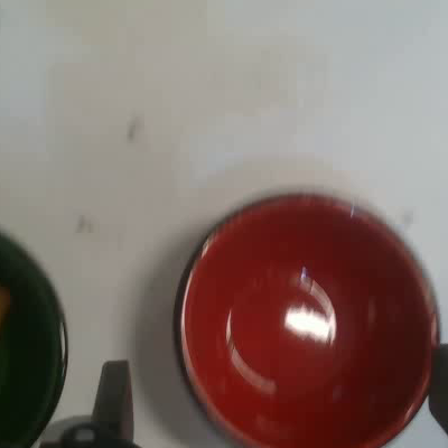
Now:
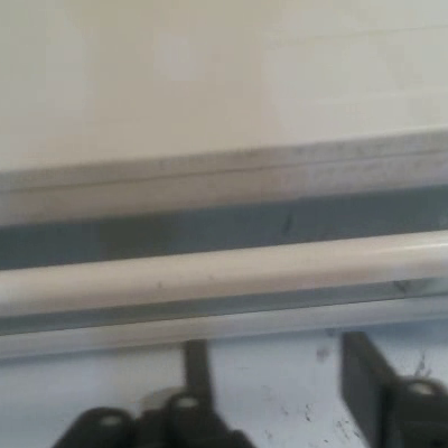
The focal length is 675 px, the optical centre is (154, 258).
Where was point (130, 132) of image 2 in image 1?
out of view
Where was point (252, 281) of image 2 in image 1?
out of view
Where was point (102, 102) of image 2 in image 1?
out of view
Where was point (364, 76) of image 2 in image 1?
out of view
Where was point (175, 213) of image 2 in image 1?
out of view
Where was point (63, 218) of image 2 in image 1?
out of view
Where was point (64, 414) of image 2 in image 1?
out of view
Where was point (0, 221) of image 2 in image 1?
out of view
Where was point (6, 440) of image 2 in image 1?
out of view
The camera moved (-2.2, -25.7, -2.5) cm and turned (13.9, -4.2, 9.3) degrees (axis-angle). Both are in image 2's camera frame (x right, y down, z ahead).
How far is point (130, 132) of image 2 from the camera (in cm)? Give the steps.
Same point in image 1: out of view, so can't triangulate
Estimated depth ≈ 29.4 cm
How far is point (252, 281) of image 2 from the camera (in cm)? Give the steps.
Same point in image 1: out of view, so can't triangulate
Estimated depth ≈ 28.6 cm
